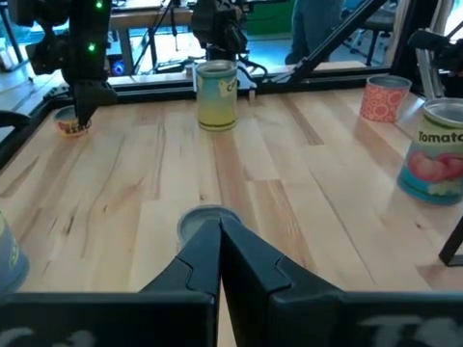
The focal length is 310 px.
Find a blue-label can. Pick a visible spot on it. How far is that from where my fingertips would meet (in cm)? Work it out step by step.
Where the fingertips would meet: pixel (217, 231), depth ≈ 11.0 cm
Blue-label can: pixel (216, 71), depth ≈ 48.1 cm
Ahead = object depth - fingertip depth = 48.1 - 11.0 = 37.1 cm
Right of the fingertips ≈ 3.3 cm
Down from the fingertips ≈ -18.1 cm
Straight-line distance = sqrt(ahead^2 + right^2 + down^2) = sqrt(37.1^2 + 3.3^2 + (-18.1)^2) = 41.4 cm
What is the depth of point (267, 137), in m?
0.50
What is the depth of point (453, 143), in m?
0.30
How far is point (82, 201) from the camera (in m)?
0.39
